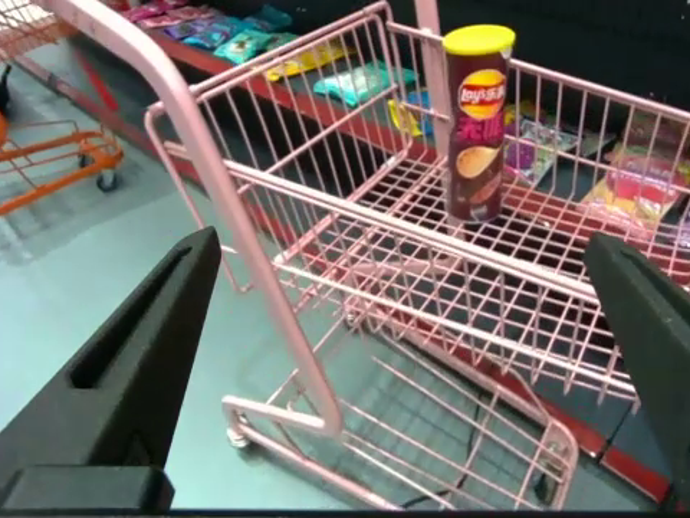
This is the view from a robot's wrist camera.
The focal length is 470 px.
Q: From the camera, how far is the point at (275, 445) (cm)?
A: roughly 80.3cm
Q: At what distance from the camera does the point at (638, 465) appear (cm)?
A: roughly 77.8cm
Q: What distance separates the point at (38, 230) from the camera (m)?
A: roughly 1.478m
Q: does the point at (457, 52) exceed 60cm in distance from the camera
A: no
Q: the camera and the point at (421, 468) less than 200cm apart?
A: yes
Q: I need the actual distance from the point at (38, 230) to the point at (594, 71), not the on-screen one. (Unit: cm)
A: roughly 156.3cm
